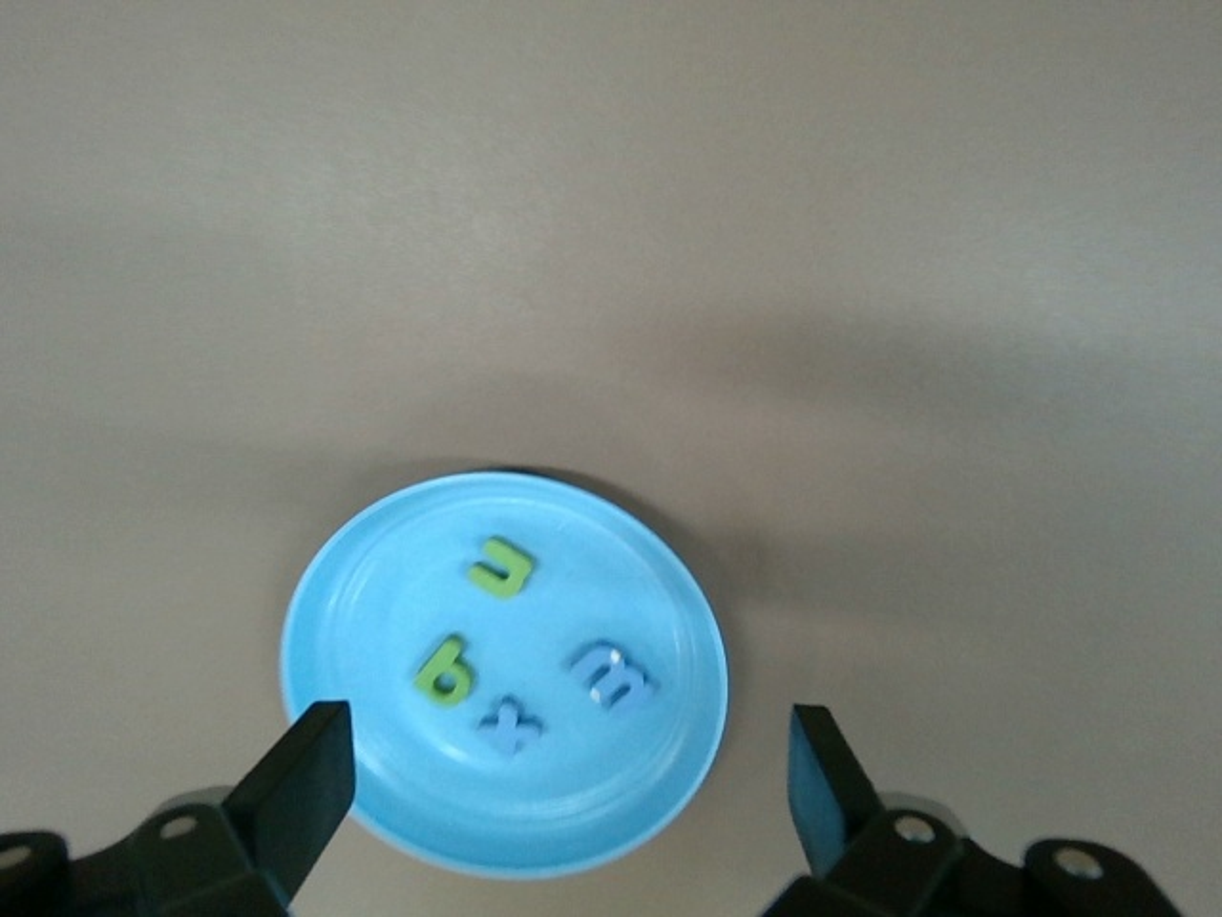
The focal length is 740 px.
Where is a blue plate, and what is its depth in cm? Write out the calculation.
Position in the image: (524, 650)
Opposite edges: (393, 496), (625, 851)
Size in pixels = √((625 − 393)² + (851 − 496)²) = 424 px
Actual size ≈ 19.6 cm
Depth = focal length × actual size / size in pixels = 740 × 19.6 / 424 = 34.2 cm
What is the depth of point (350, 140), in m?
0.299
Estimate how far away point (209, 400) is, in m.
0.327
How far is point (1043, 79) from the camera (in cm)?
28.2
